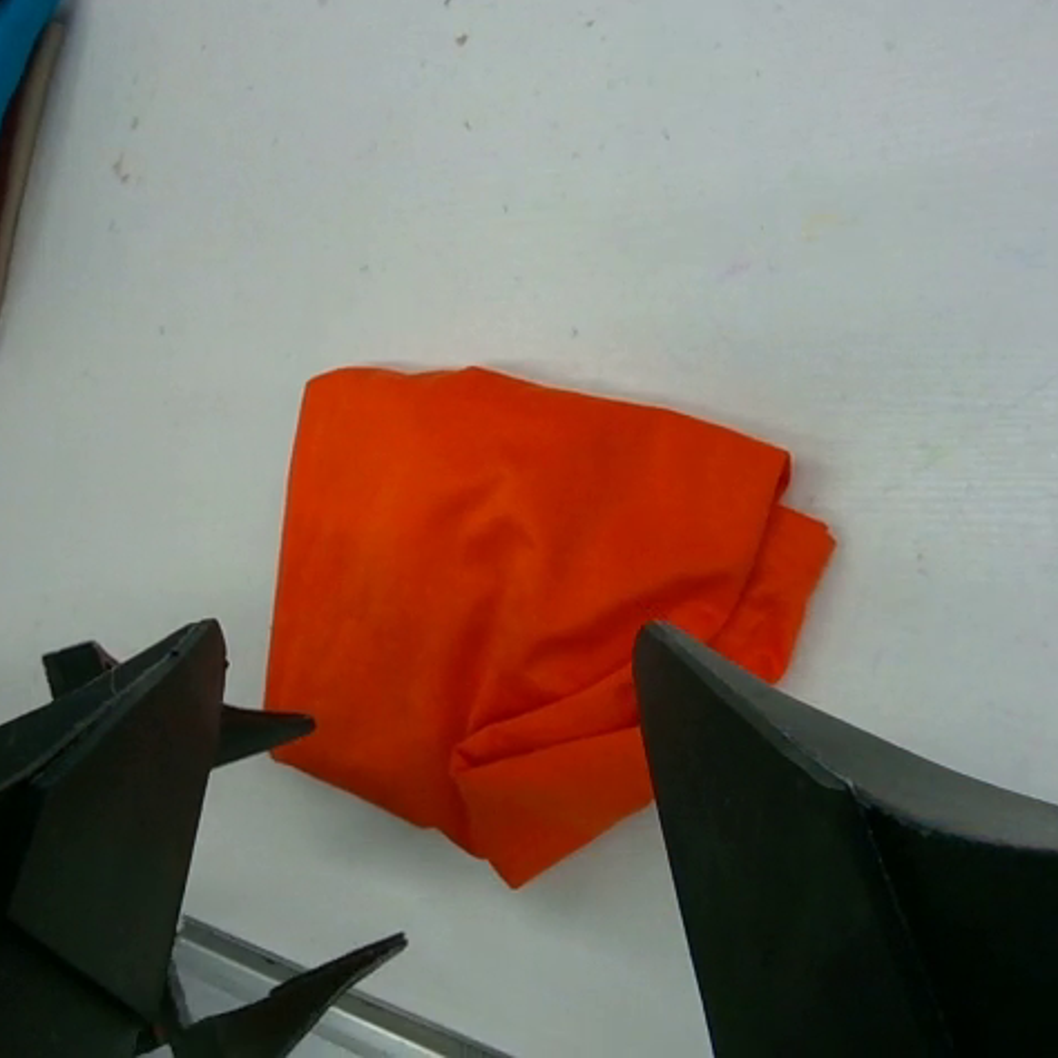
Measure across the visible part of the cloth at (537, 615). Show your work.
Physical span ≈ 20.1 cm
Edges: (484, 858), (585, 396)
Span in the image = sqrt((585 - 484)^2 + (858 - 396)^2) = 473 px
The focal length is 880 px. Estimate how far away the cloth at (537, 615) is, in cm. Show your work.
Depth = focal length * physical span / span in the image = 880 * 20.1 / 473 = 37.4 cm
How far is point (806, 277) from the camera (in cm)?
35.1
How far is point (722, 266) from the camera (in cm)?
37.0
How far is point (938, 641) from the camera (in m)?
0.32
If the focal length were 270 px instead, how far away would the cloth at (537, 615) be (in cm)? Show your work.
Depth = focal length * physical span / span in the image = 270 * 20.1 / 473 = 11.5 cm
